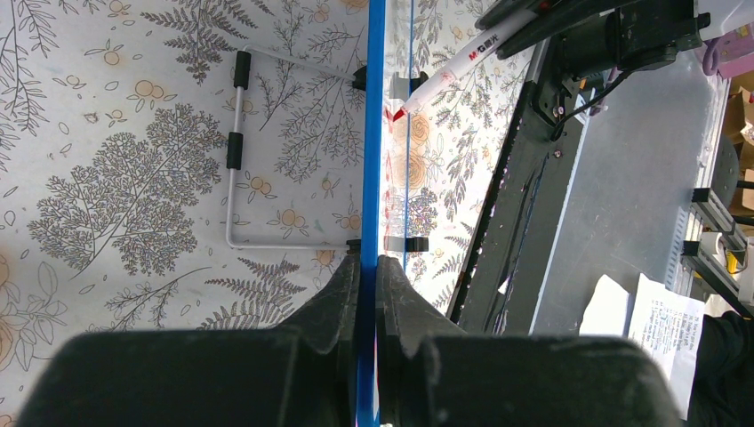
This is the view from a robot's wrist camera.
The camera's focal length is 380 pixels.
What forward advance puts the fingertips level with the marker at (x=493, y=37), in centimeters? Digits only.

9

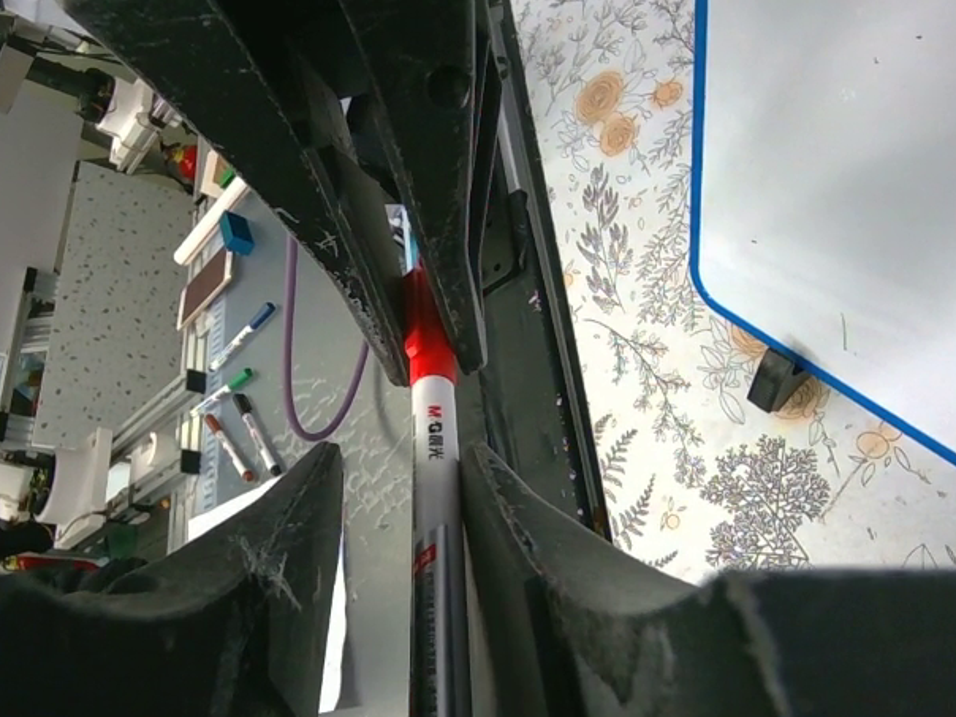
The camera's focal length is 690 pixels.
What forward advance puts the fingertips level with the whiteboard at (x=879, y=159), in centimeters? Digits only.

12

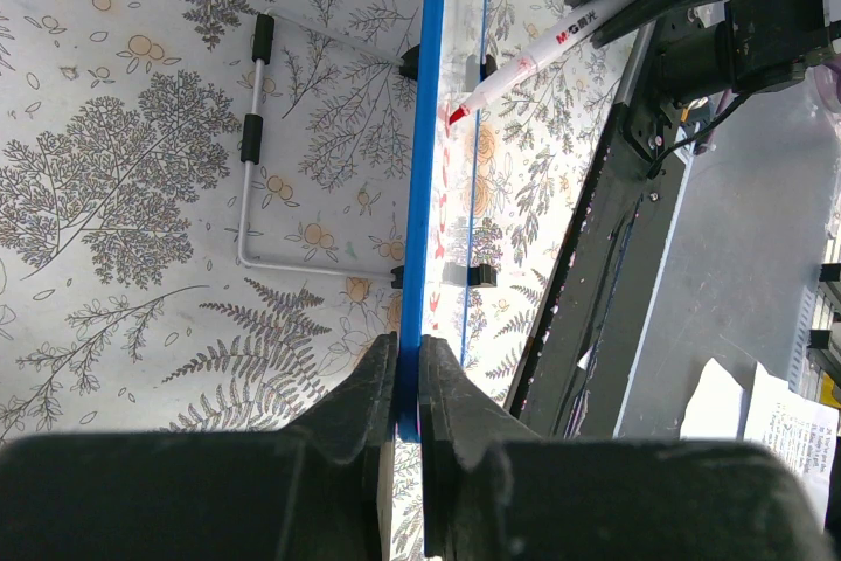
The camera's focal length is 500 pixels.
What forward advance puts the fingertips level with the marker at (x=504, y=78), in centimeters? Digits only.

9

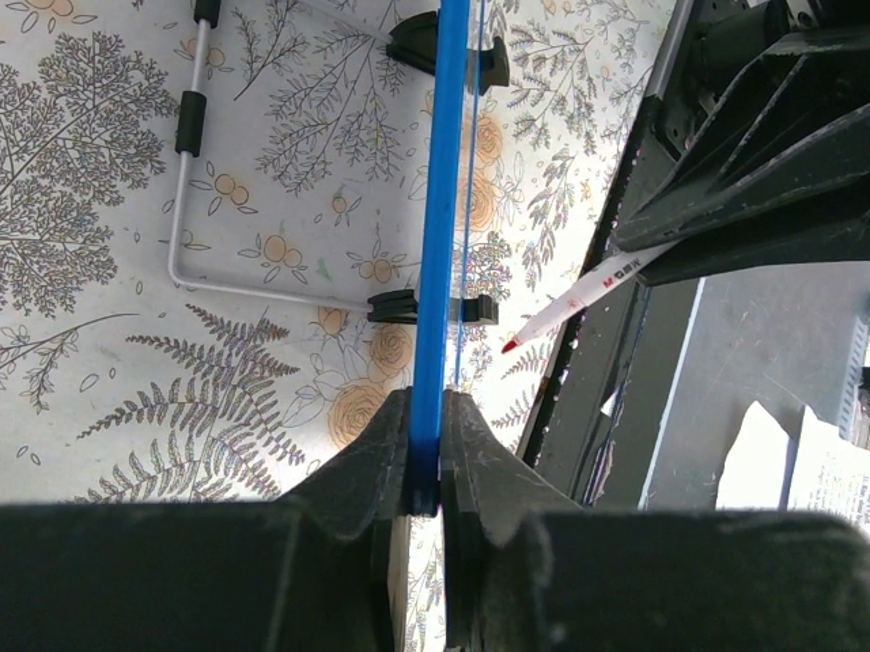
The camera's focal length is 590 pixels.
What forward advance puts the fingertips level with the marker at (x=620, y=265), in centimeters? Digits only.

7

